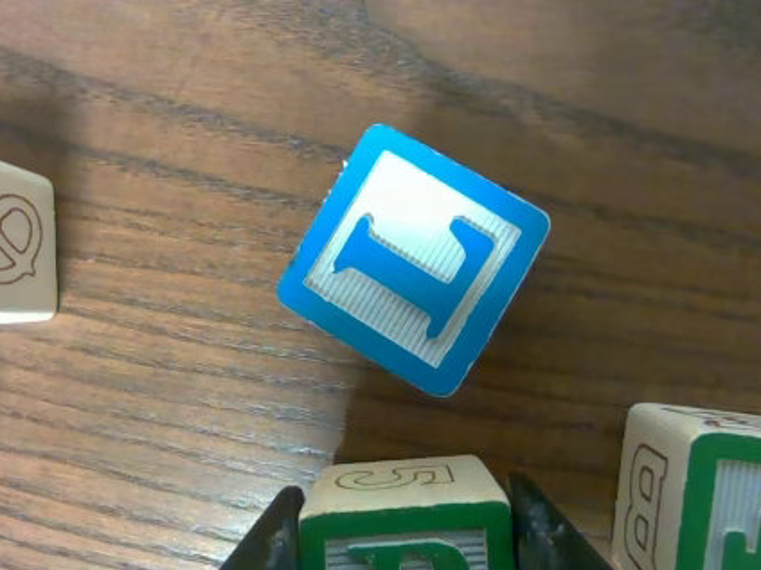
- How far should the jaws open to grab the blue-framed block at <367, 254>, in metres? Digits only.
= 0.030
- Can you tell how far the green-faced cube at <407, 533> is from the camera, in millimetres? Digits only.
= 80
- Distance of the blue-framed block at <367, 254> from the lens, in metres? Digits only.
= 0.085
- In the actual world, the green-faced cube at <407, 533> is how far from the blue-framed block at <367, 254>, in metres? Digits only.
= 0.040
